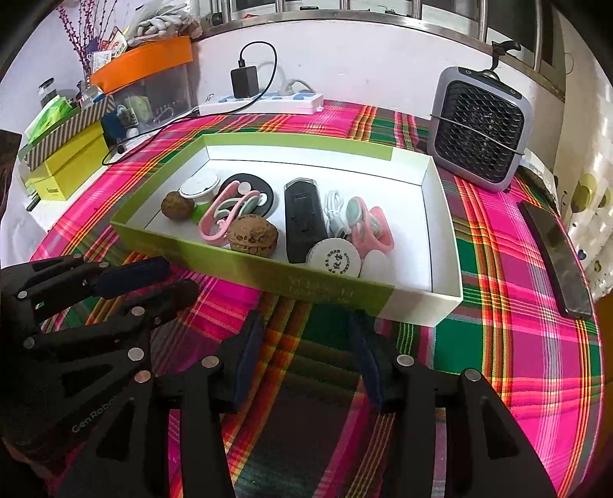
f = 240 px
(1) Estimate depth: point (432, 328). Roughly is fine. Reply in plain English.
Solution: Point (432, 328) sits about 121 millimeters away.
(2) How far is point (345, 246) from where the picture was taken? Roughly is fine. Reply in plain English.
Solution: 120 millimeters from the camera.
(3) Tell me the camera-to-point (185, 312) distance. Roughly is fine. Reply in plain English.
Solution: It's roughly 132 millimeters from the lens.
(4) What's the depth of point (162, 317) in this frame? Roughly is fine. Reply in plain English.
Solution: About 103 millimeters.
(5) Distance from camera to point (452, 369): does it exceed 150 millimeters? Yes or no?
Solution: no
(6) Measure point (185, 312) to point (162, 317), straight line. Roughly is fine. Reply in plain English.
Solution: I get 29 millimeters.
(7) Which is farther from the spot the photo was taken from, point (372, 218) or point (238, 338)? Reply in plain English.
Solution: My answer is point (372, 218).
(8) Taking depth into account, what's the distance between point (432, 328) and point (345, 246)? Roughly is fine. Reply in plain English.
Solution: Straight line: 72 millimeters.
